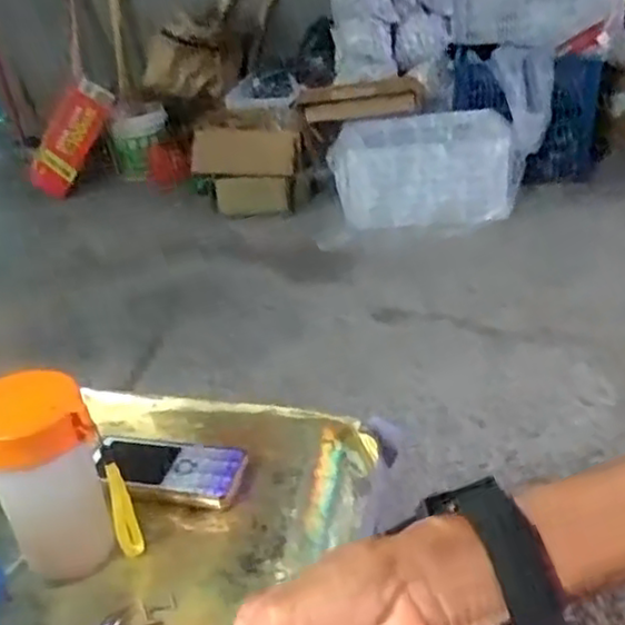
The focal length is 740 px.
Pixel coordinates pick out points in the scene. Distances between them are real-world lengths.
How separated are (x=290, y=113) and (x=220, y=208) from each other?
408 mm

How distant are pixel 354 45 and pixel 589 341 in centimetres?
122.0

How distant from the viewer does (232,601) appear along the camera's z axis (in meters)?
0.475

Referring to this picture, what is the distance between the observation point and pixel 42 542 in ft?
1.588

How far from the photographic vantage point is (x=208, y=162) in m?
2.397

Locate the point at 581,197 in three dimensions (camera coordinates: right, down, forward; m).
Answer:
(0.875, -0.375, 2.428)

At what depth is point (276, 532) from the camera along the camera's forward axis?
52.0 cm

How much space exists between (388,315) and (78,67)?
4.323 feet

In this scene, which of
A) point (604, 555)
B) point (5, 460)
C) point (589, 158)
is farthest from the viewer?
point (589, 158)

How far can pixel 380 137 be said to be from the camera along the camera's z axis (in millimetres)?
2326

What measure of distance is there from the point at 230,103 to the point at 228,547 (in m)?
2.371

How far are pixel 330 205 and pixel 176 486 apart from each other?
175.3 cm

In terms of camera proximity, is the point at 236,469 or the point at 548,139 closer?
the point at 236,469

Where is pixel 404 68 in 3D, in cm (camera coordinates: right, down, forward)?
(30.5, -81.2, 249.2)

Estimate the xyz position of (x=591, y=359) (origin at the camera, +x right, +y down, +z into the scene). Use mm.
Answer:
(842, 143, 2240)

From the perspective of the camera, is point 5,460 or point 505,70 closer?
point 5,460

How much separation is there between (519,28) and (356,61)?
56.6 centimetres

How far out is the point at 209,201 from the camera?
2.520 meters

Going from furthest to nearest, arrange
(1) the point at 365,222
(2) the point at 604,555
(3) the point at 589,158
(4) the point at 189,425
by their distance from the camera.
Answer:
(3) the point at 589,158 → (1) the point at 365,222 → (4) the point at 189,425 → (2) the point at 604,555

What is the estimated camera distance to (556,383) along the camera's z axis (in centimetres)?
222.2

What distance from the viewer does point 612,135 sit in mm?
2422

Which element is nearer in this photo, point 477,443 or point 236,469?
point 236,469

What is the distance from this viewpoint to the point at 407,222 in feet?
7.307
